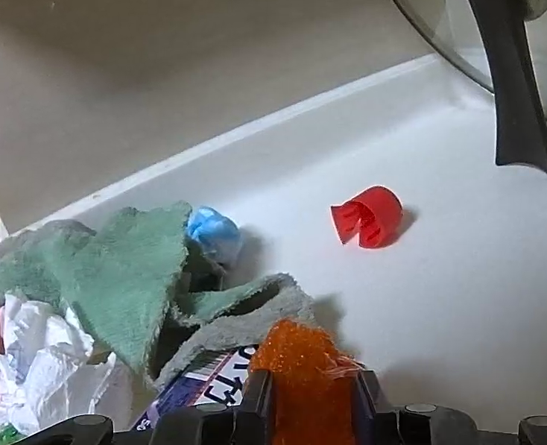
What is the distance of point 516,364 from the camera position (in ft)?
0.783

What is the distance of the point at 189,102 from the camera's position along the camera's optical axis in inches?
17.69

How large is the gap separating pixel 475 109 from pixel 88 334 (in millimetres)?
436

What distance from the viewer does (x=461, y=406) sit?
0.228m

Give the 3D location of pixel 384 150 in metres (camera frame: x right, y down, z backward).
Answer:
(0.101, -0.067, -0.502)

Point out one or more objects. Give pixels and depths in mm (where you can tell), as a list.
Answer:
- white table (501,302): 279 mm
- orange mesh netting (311,406)

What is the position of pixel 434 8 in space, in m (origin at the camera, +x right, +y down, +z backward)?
(0.158, -0.217, -0.515)

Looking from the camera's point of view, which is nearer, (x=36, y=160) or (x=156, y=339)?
(x=156, y=339)

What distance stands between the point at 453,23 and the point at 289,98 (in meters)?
0.190

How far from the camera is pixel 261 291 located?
289mm

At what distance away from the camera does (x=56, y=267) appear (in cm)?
31.9

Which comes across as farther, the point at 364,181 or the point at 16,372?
the point at 364,181

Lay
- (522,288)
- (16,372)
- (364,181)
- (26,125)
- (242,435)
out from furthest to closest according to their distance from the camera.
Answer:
(364,181)
(26,125)
(522,288)
(16,372)
(242,435)

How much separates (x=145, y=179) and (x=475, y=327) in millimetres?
282

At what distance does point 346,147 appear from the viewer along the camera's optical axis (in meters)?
0.513

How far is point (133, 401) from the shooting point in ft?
0.775

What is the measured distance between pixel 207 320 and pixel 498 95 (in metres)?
0.261

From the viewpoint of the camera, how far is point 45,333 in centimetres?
26.3
